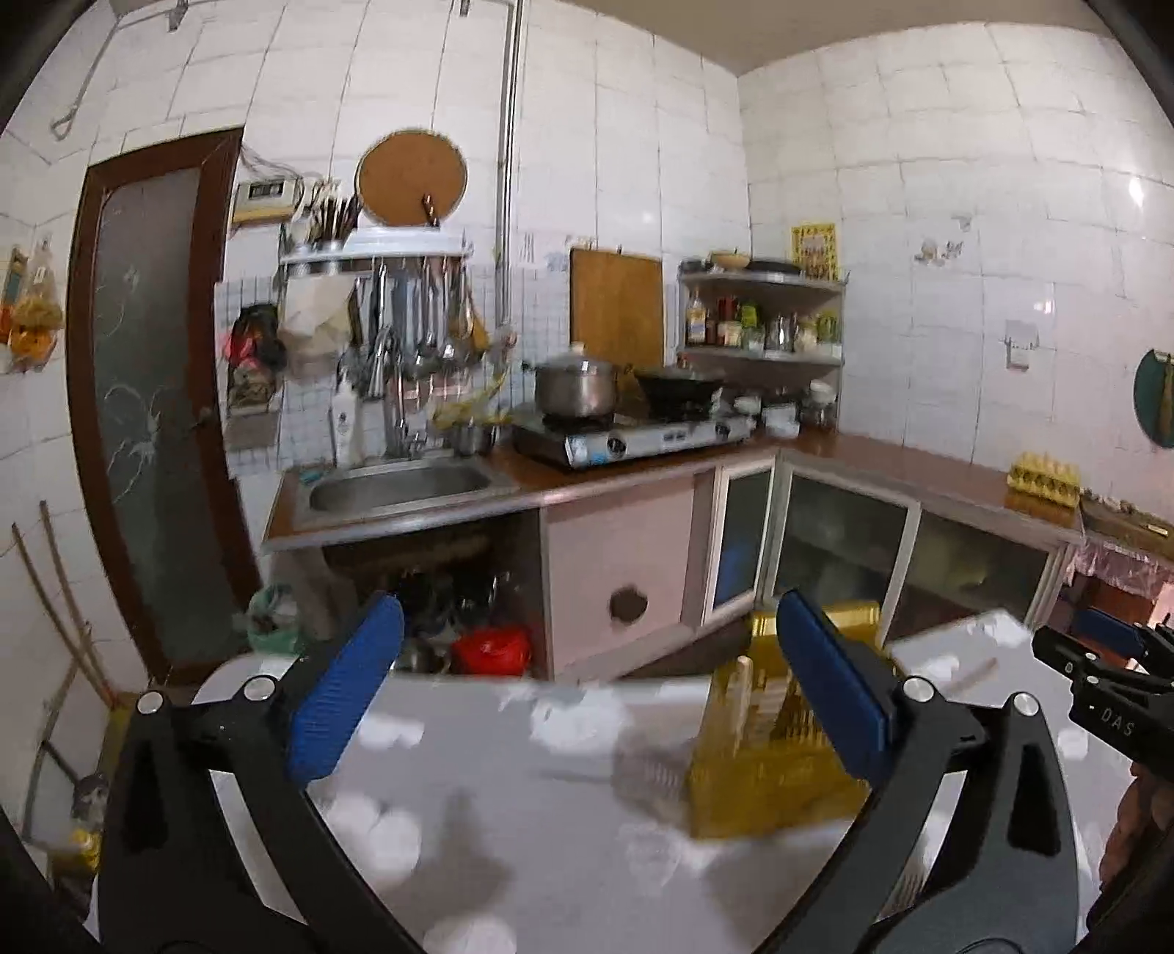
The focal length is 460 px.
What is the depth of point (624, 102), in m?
1.47
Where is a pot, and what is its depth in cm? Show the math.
Location: (572, 385)
Edges: (535, 400), (615, 370)
Size in pixels = sqrt((615 - 535)**2 + (400 - 370)**2) = 85 px
Actual size ~ 24.3 cm
Distance from the camera = focal length * actual size / size in pixels = 460 * 24.3 / 85 = 131.5 cm
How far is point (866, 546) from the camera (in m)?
1.24
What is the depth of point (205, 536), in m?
1.07
